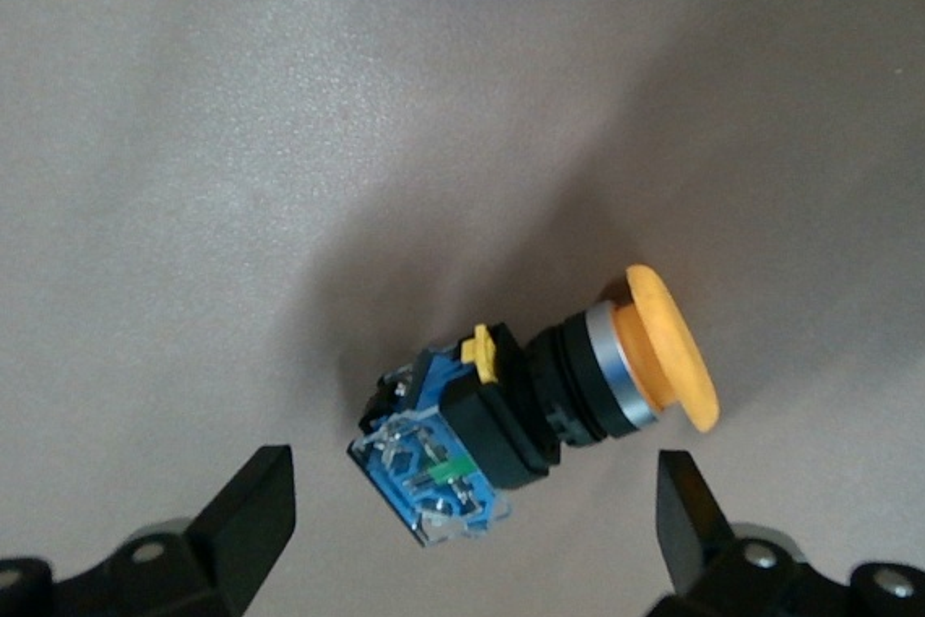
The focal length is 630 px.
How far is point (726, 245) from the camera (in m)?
0.15
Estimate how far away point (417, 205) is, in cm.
14.9
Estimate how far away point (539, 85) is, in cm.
14.0
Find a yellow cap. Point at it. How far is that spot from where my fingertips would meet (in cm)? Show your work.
Where the fingertips would meet: at (482, 466), depth: about 16.4 cm
Yellow cap: at (669, 369), depth: about 12.7 cm
Ahead = object depth - fingertip depth = 12.7 - 16.4 = -3.7 cm
Right of the fingertips: about 4.0 cm
Down from the fingertips: about -3.3 cm
Total distance = sqrt(ahead^2 + right^2 + down^2) = sqrt((-3.7)^2 + 4.0^2 + (-3.3)^2) = 6.4 cm
